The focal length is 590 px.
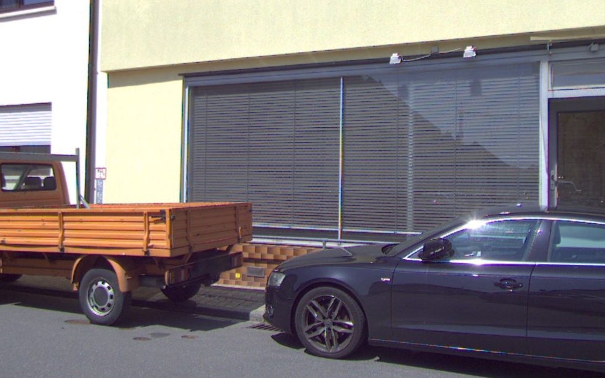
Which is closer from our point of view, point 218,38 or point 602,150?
point 218,38

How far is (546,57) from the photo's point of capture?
302 inches

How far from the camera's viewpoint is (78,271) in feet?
21.9

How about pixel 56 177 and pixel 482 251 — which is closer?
pixel 482 251

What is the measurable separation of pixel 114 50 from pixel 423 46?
4.98 meters

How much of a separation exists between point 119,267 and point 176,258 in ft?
2.03

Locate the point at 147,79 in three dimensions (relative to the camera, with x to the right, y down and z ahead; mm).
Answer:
(-2579, -1740, 9600)

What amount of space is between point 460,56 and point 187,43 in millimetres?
4075

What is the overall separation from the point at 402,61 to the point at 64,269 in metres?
5.15

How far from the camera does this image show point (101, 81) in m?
9.95

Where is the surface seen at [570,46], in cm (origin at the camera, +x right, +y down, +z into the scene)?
(322, -167, 755)

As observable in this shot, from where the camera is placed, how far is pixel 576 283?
4.81 metres

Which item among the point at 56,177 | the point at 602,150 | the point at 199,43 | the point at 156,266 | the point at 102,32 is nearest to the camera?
the point at 156,266

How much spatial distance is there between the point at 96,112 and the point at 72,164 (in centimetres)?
163

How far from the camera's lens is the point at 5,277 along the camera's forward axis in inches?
355

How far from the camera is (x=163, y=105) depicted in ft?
31.2

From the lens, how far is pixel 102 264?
6477 millimetres

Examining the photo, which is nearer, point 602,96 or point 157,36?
point 602,96

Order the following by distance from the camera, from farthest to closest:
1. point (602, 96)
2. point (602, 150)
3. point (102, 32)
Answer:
point (602, 150) > point (102, 32) > point (602, 96)

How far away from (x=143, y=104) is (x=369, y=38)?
3.88m

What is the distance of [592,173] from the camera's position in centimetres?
1111

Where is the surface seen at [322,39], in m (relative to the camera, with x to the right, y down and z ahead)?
(0.27, -2.04, 8.42)

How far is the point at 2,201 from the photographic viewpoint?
7564mm
